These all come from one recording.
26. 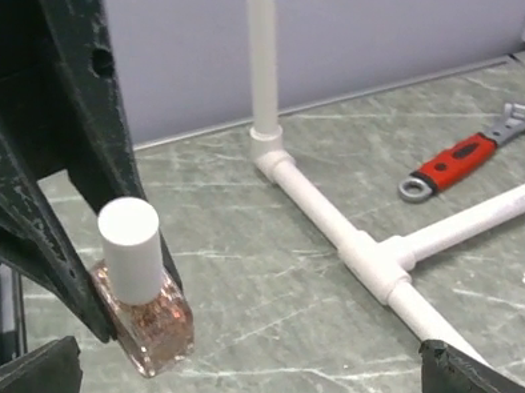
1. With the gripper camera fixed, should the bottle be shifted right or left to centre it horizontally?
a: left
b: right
b
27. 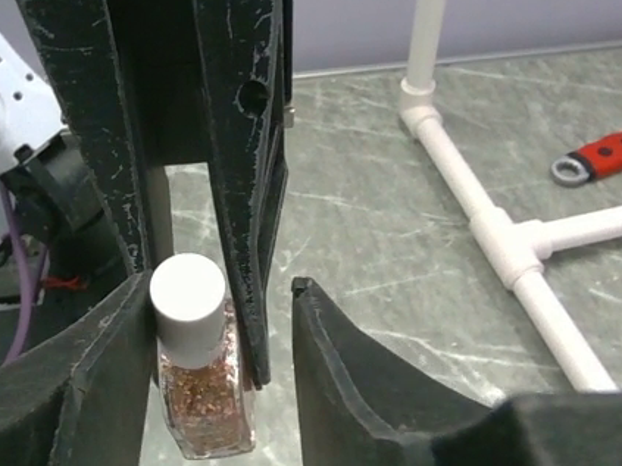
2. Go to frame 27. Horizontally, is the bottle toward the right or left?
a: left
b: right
a
